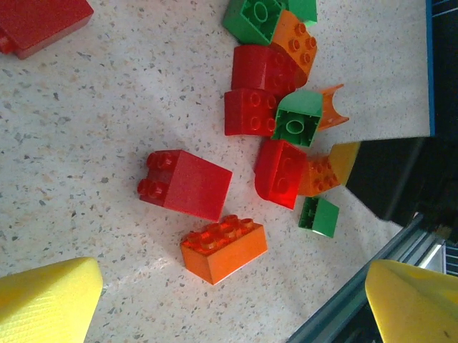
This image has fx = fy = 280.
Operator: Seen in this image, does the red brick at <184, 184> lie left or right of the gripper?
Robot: left
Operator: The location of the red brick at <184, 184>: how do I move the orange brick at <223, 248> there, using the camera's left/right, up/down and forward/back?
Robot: left 2.0 centimetres / up 3.9 centimetres / back 1.8 centimetres
